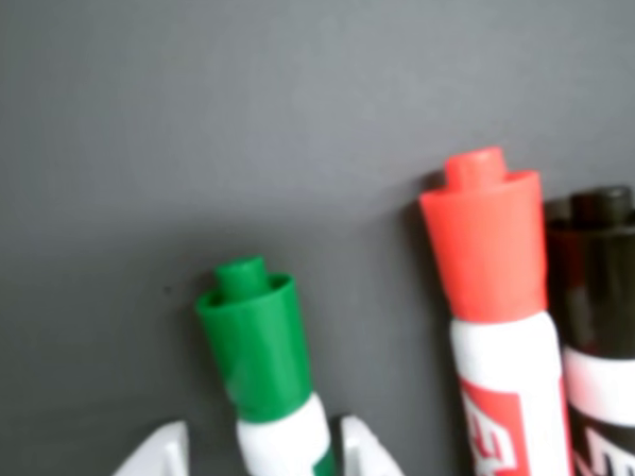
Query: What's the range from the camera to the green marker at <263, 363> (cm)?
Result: approx. 6.7 centimeters
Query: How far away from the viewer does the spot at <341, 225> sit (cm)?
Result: approx. 7.6 centimeters
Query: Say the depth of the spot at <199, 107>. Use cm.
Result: approx. 7.2 centimeters
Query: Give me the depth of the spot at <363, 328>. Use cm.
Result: approx. 8.1 centimeters
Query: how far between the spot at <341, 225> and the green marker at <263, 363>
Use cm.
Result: approx. 3.1 centimeters
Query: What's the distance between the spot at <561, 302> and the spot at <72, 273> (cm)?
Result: approx. 10.1 centimeters
